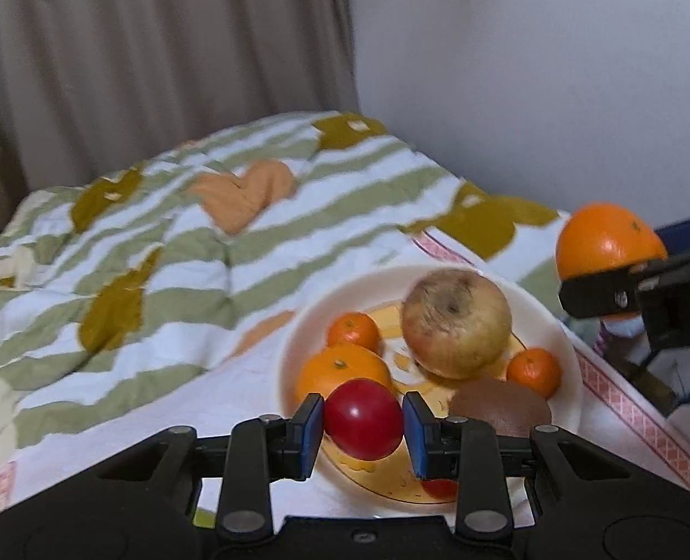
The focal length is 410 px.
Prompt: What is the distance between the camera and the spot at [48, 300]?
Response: 63.2 centimetres.

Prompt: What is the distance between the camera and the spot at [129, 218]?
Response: 83.5 centimetres.

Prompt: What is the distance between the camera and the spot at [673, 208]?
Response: 54.1 centimetres.

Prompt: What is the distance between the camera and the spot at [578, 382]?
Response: 22.6 centimetres.

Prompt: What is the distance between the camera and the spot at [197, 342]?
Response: 52.8 centimetres.

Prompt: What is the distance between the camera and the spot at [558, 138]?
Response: 71.2 centimetres.

